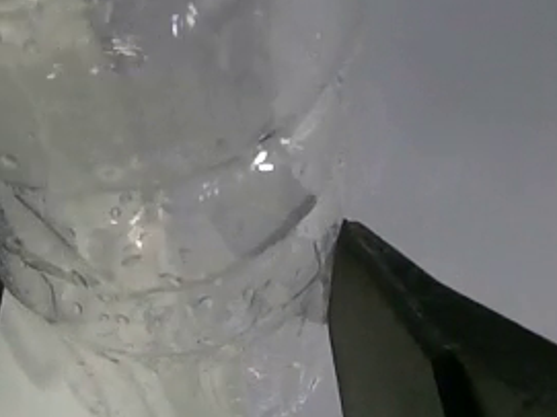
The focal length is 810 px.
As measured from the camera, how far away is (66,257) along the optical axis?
136 millimetres

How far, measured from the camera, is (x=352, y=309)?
0.13 m

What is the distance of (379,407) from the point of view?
11.1cm

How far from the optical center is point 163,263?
0.14m

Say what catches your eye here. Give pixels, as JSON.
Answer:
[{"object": "clear crinkled plastic bottle", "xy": [132, 50]}]

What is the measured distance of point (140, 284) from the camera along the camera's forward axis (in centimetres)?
14.2

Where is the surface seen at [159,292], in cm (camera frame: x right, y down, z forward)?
(-2.1, 1.5, 14.4)

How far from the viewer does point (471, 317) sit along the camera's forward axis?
0.10 meters

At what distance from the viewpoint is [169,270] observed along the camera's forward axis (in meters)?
0.14

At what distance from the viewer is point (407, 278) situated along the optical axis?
113mm
